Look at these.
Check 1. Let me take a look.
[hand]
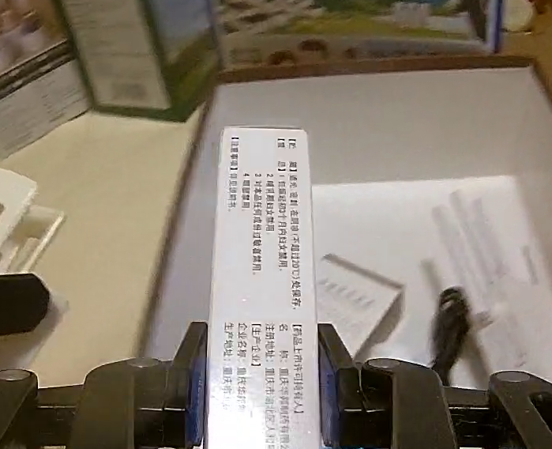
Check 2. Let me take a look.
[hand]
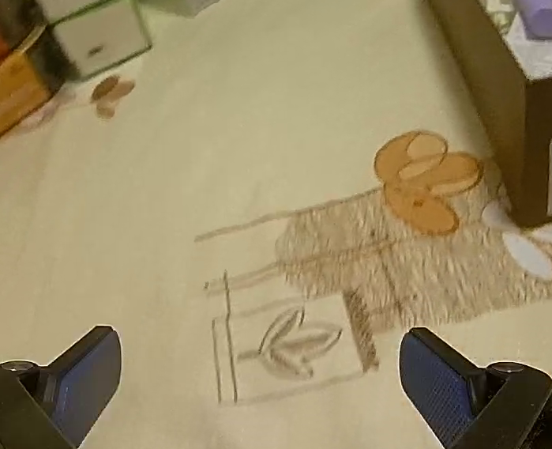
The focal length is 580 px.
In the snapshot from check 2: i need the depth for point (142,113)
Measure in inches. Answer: 23.1
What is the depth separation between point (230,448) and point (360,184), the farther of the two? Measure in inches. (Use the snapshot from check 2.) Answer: 4.6
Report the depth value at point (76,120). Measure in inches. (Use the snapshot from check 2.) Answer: 24.0
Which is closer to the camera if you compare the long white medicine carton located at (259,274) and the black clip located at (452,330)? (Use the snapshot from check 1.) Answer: long white medicine carton
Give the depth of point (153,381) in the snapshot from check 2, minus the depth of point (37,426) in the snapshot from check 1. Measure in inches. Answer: 11.1
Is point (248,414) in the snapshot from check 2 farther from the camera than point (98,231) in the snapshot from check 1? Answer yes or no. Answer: No.
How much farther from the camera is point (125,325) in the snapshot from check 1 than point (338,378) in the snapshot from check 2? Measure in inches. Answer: 3.4
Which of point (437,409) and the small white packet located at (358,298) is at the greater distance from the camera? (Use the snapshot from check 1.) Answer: small white packet located at (358,298)
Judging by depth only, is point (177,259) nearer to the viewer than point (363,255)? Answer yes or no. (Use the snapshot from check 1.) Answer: Yes.
